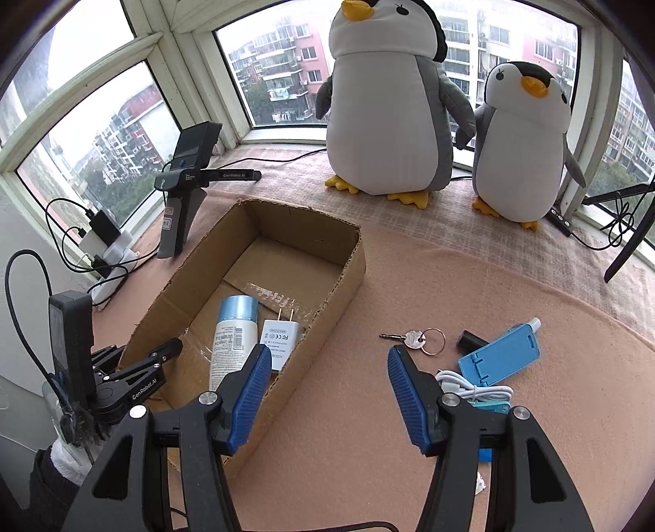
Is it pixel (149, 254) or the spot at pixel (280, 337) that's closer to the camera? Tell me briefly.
Looks like the spot at pixel (280, 337).
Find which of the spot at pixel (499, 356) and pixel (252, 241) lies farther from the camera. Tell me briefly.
I think pixel (252, 241).
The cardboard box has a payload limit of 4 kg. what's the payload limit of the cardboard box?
The cardboard box's payload limit is 4 kg.
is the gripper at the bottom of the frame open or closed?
open
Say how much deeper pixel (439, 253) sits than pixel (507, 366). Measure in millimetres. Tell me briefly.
Looks like 90 millimetres.
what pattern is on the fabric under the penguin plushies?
a faint plaid or check
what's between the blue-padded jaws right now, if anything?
nothing, it's empty
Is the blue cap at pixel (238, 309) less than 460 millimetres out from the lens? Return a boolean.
True
